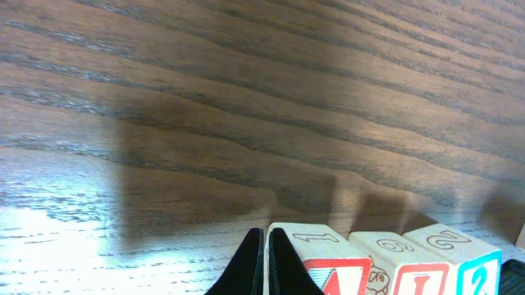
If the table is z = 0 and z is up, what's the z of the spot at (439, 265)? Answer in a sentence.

Its height is 3.1 cm.

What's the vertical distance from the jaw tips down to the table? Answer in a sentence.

The tips are 1.6 cm up.

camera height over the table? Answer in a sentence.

The camera is at 10.1 cm.

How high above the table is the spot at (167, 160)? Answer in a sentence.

Its height is 0.0 cm.

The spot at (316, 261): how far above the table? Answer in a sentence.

It's 3.1 cm up.

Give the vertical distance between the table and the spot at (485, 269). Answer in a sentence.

It's 3.1 cm up.

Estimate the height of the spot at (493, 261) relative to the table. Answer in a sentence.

It's 3.1 cm up.

